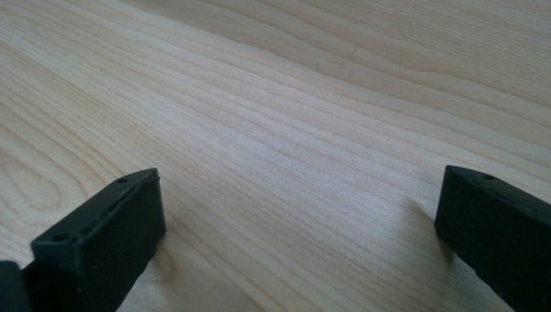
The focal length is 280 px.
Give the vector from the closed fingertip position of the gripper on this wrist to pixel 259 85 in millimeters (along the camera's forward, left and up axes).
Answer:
(17, 16, 39)

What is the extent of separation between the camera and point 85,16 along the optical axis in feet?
0.491

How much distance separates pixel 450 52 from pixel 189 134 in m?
0.131

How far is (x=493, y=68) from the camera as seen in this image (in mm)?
134

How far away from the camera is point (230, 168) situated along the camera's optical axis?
0.365ft

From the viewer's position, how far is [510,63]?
0.445 feet

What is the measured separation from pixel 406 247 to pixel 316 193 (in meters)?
0.036

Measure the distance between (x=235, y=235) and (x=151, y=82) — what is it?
0.082 metres

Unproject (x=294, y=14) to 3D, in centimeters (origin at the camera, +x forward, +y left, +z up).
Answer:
(15.0, -1.0, 7.5)

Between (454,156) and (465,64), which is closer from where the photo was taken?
(454,156)

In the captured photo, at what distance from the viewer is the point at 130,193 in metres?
0.062

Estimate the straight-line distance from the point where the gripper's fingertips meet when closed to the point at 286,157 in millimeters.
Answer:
7

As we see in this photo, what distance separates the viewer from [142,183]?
66 millimetres

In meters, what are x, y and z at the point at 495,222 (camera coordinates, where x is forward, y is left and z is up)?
(0.067, -0.052, -0.016)

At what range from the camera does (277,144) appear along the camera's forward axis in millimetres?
116

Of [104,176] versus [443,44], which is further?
[443,44]

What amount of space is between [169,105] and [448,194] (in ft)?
0.365

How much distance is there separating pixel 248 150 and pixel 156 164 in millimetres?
37

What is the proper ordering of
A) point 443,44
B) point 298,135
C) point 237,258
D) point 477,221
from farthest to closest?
point 443,44
point 298,135
point 237,258
point 477,221

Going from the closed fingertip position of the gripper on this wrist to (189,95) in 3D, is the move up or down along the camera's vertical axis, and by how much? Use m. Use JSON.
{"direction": "up", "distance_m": 0.034}

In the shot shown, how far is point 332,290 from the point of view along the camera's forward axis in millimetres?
92

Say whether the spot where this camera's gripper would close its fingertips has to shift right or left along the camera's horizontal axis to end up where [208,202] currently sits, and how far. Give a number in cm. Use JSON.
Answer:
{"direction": "left", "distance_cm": 3.4}

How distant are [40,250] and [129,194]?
0.72 inches

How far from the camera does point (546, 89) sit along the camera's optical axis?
129mm

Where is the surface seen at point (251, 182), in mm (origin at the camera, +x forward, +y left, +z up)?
(109, 9, -10)

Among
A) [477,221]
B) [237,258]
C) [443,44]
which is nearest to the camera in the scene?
[477,221]

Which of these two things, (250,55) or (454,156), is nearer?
(454,156)
